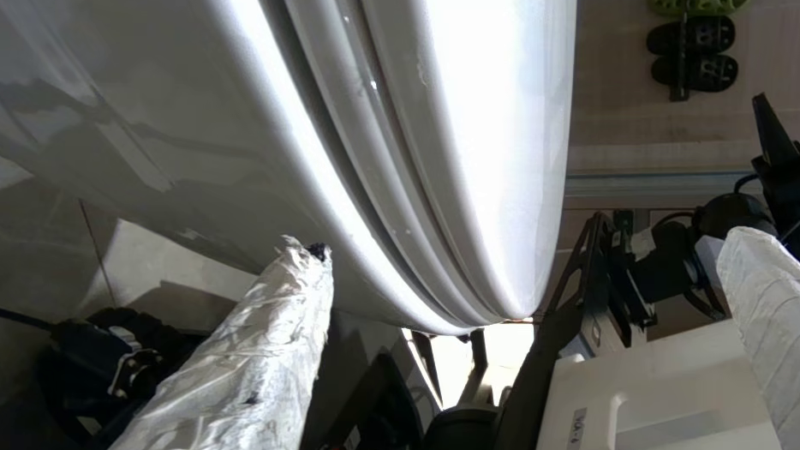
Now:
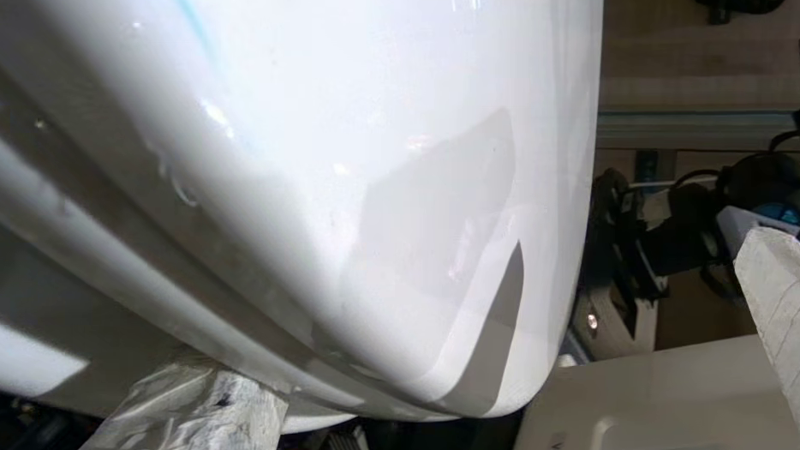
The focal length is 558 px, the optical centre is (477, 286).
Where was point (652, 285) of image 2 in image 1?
[642, 311]
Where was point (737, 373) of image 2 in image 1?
[725, 347]
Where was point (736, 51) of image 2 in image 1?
[696, 123]
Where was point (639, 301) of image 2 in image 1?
[632, 325]
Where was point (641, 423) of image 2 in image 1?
[648, 396]
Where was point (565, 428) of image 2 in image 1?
[584, 405]
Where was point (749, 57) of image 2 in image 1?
[708, 128]
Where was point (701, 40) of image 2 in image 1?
[665, 114]
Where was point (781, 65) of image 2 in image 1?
[737, 135]
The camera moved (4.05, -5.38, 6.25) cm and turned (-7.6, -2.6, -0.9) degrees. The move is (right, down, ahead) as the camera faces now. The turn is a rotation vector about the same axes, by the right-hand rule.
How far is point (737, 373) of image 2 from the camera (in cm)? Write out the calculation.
Same point in image 1: (725, 347)
Lens distortion: small
With the camera's turn undone = (725, 347) rotated by (7.6, 2.6, 0.9) degrees = (754, 277)
Parallax in y = 277 − 373 = -96 px
Pixels from centre = 277 − 286 = -9 px
Depth = (focal length × move down − pixels from centre × move ahead) / parallax = (558 × (-5.38) − (-9) × 6.25) / (-96) = (-3002.04 − (-56.25)) / (-96) = -2945.79 / (-96) = 30.7 cm
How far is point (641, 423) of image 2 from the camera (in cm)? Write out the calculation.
Same point in image 1: (648, 396)
Lens distortion: small
With the camera's turn undone = (648, 396) rotated by (7.6, 2.6, 0.9) degrees = (672, 325)
Parallax in y = 325 − 423 = -98 px
Pixels from centre = 325 − 286 = 39 px
Depth = (focal length × move down − pixels from centre × move ahead) / parallax = (558 × (-5.38) − 39 × 6.25) / (-98) = (-3002.04 − 243.75) / (-98) = -3245.79 / (-98) = 33.1 cm
